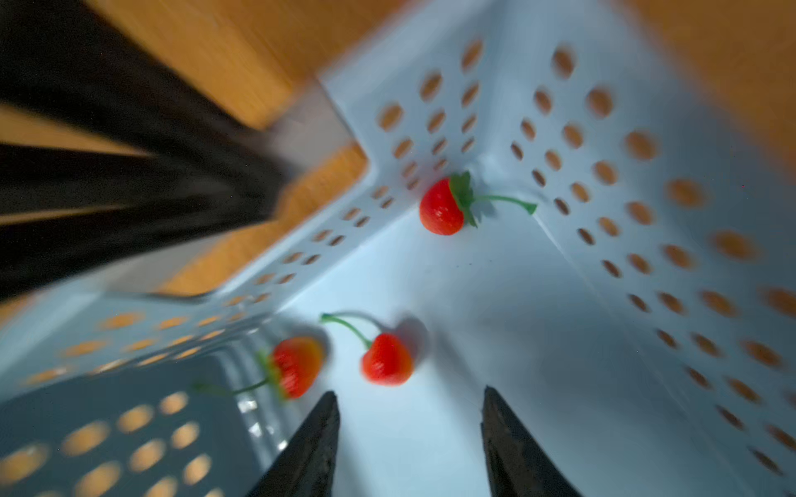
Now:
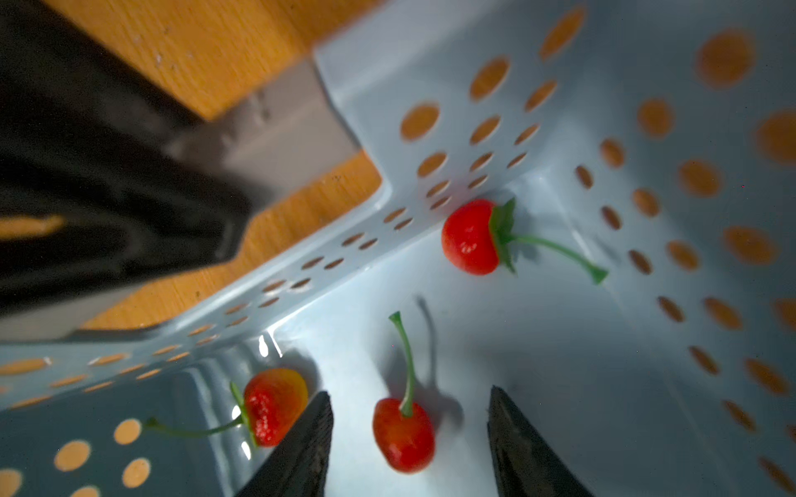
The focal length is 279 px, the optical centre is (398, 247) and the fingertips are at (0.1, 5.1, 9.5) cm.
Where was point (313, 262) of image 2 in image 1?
[321, 235]
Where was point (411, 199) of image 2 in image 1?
[391, 178]
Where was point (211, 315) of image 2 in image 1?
[246, 284]
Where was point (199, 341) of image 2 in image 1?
[232, 316]
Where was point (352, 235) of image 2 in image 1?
[350, 210]
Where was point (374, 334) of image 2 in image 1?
[372, 299]
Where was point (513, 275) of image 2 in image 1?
[477, 230]
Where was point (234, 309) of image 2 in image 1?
[262, 279]
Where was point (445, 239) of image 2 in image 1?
[422, 211]
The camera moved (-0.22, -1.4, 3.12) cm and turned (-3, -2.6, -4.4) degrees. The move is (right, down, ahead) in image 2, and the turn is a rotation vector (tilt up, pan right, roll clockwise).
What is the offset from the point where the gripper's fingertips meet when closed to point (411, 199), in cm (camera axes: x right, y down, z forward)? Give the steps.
Match in image 1: (391, 178)
Lens distortion: small, but non-square pixels can throw off triangulation
Depth ≈ 8.2 cm
Right of the camera = (x − centre x) × depth / focal length = (411 − 398) × 8.2 / 279 = 0.4 cm
Down from the camera = (y − centre y) × depth / focal length = (199 − 247) × 8.2 / 279 = -1.4 cm
From the fingertips = (right, down, depth) − fingertips = (0.4, -1.4, 8.2) − (0.1, 5.1, 9.5) = (0.3, -6.5, -1.3) cm
Between the fingers? no
